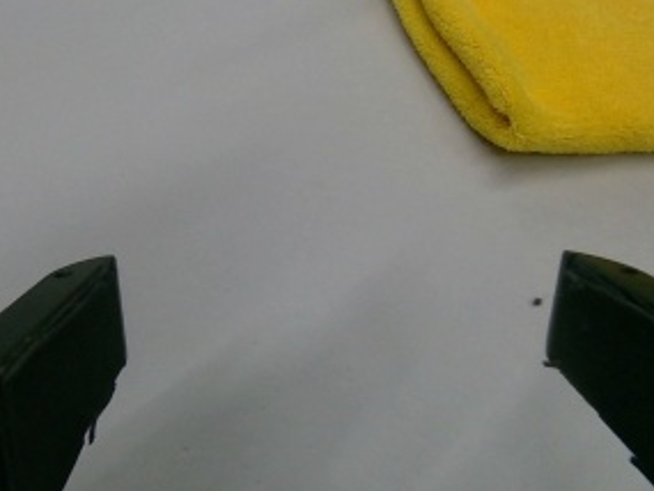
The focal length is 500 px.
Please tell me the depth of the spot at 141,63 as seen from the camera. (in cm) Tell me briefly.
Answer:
The spot at 141,63 sits about 20.4 cm away.
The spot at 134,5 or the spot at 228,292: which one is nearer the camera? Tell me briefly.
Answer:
Pretty sure it's the spot at 228,292.
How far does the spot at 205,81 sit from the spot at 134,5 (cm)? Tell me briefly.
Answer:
Roughly 6.6 cm in a straight line.
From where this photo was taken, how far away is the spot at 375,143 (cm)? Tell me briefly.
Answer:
Somewhere near 19.4 cm.
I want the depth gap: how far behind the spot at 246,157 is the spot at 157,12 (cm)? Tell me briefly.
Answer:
4.6 cm, approximately.
